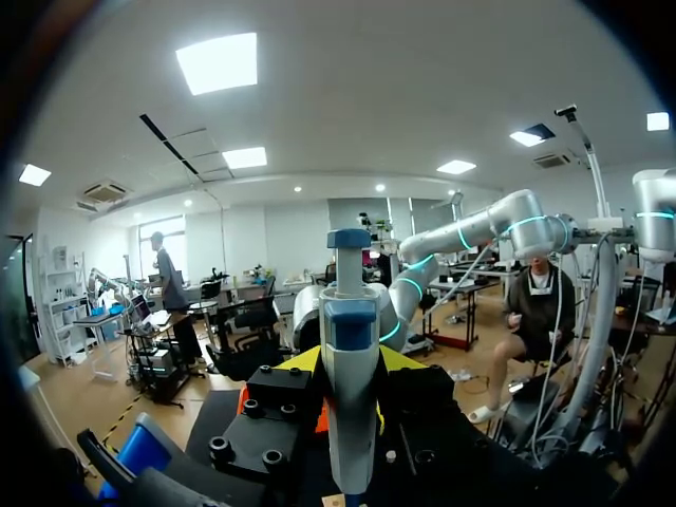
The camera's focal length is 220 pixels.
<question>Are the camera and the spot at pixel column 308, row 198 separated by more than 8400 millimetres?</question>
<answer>No</answer>
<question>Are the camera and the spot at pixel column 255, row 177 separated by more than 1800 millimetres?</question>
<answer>Yes</answer>
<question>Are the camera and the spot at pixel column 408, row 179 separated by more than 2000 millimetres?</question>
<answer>Yes</answer>
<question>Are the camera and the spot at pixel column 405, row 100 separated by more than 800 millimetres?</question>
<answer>Yes</answer>
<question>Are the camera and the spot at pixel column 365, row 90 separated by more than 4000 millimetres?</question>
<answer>No</answer>
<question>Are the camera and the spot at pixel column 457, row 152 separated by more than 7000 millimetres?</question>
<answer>No</answer>
